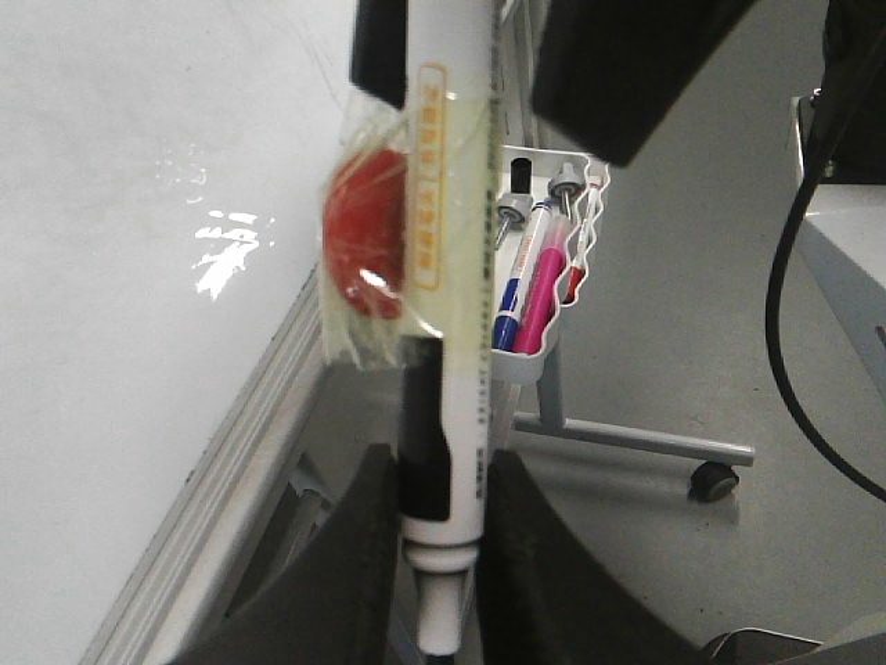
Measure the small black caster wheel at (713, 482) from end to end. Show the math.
Real size ≈ 6.0 cm
Opposite edges: (713, 462), (713, 502)
Size in pixels = 502 − 462 = 40 px
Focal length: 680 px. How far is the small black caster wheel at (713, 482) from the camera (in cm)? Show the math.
Distance from the camera = focal length × real size ÷ size in pixels = 680 × 6.0 ÷ 40 = 102.0 cm
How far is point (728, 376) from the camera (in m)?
1.20
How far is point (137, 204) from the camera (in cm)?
19.8
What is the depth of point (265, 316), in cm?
21.0
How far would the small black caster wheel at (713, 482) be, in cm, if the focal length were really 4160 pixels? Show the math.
Distance from the camera = focal length × real size ÷ size in pixels = 4160 × 6.0 ÷ 40 = 624.0 cm
